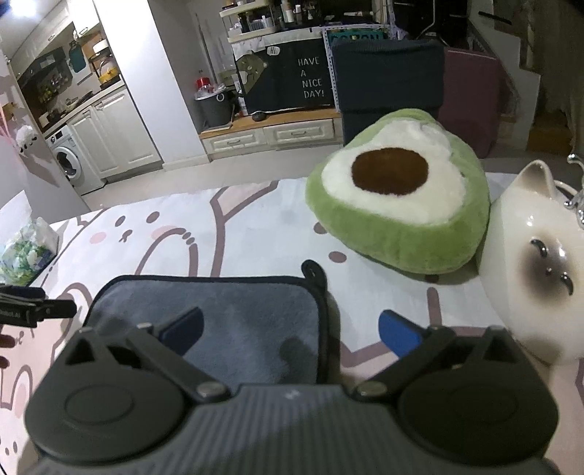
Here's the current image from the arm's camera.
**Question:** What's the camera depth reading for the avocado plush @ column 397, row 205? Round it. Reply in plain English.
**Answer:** Maybe 0.19 metres.

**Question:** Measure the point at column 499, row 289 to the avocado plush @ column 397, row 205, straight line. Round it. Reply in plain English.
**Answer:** Just about 0.12 metres.

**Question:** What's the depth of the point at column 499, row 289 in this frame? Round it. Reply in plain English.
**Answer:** The camera is 0.18 metres from the point at column 499, row 289.

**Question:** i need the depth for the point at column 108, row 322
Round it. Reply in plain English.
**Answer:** 0.25 metres from the camera.

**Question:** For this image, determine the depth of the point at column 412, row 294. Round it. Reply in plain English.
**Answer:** The camera is 0.22 metres from the point at column 412, row 294.

